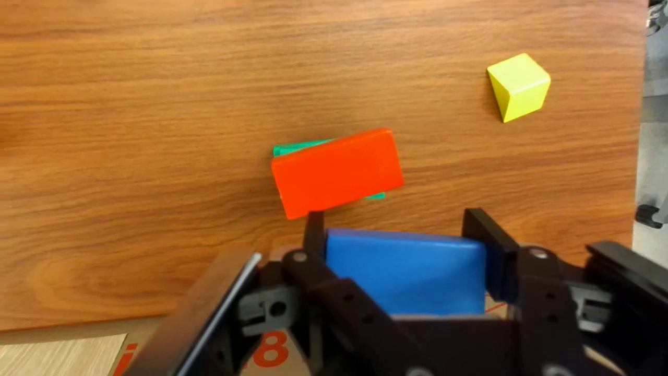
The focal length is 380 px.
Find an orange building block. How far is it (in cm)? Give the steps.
Position in the image: (338, 173)
Edges: (277, 190), (398, 155)
Span in the image = sqrt((398 - 277)^2 + (190 - 155)^2) = 126 px
True span: about 6.0 cm
Depth = focal length * true span / span in the image = 380 * 6.0 / 126 = 18.1 cm
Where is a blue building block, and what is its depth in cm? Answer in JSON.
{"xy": [409, 274], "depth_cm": 14.1}
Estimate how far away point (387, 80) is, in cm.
26.5
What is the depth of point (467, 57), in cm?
26.6
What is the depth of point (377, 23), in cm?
25.9
